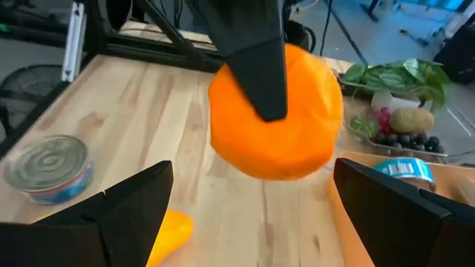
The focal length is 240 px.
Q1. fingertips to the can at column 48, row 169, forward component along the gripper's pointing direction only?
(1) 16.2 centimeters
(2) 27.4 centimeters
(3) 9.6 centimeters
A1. 1

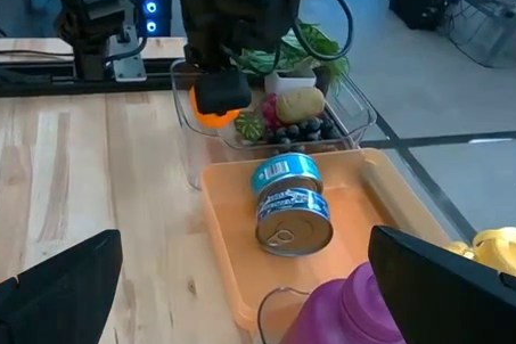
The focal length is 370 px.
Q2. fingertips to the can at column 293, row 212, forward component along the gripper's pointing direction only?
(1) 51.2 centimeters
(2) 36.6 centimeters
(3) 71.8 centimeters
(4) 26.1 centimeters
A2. 4

